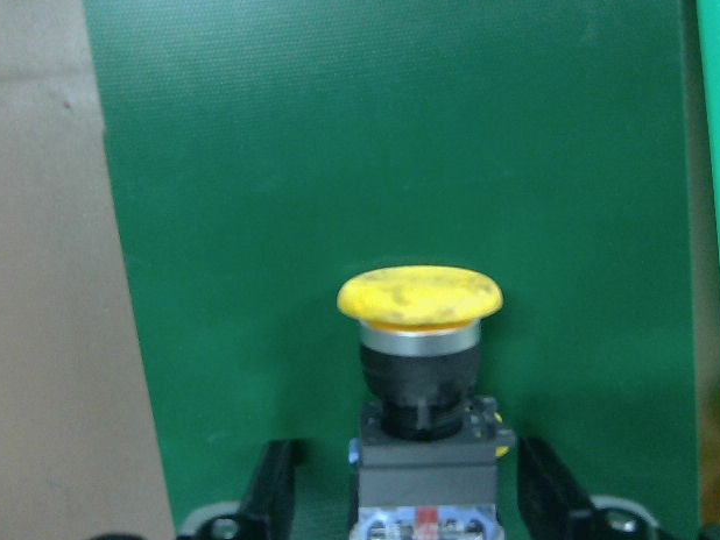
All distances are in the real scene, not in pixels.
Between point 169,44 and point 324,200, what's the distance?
Just about 54 millimetres.
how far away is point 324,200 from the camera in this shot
139 millimetres.
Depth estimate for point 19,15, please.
The depth is 202 millimetres.
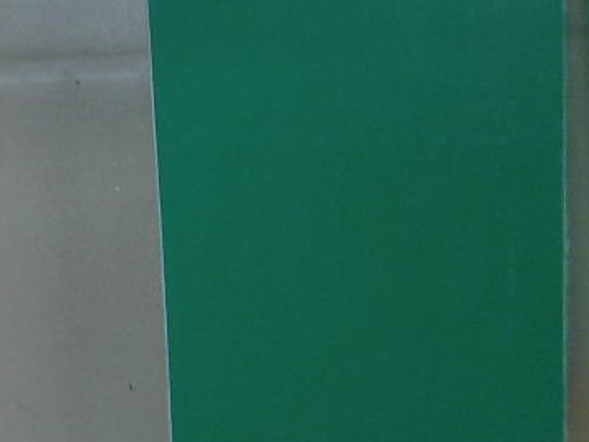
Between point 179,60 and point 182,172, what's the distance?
Just about 41 millimetres.
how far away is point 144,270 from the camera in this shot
357 millimetres.
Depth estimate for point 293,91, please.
The depth is 278 millimetres.
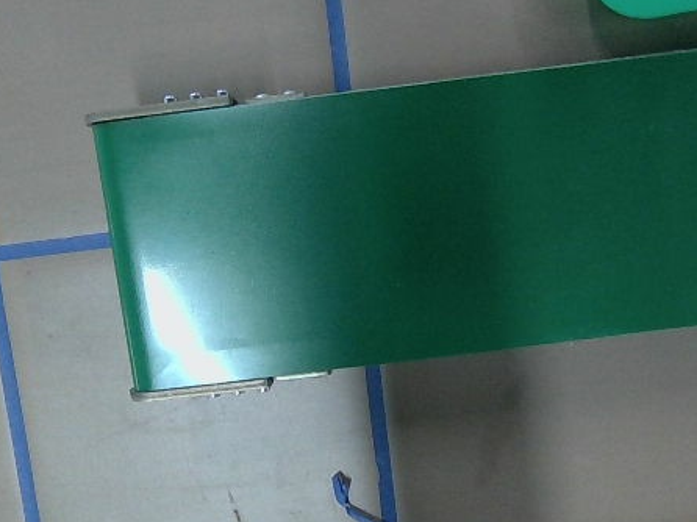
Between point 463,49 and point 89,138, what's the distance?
Just about 242 millimetres.
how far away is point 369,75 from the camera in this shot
458 millimetres.
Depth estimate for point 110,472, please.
The depth is 478 millimetres.
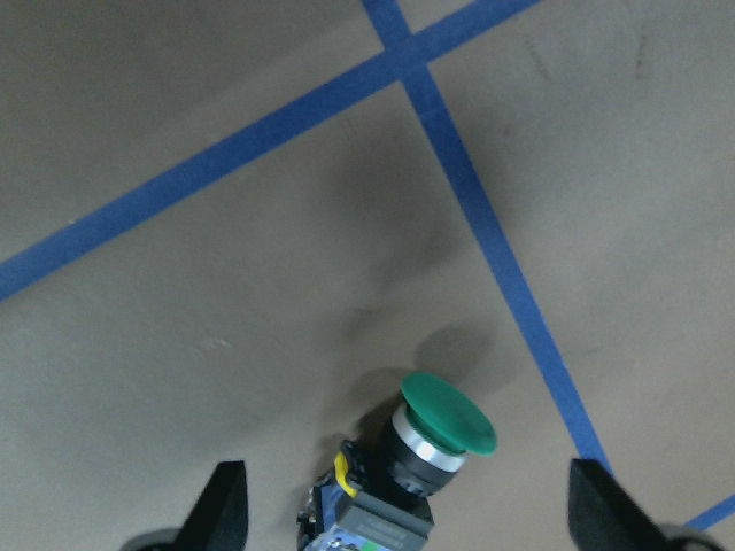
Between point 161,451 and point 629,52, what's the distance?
Just about 217 millimetres.
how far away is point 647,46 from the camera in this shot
183 millimetres.
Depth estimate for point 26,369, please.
The depth is 176 millimetres.
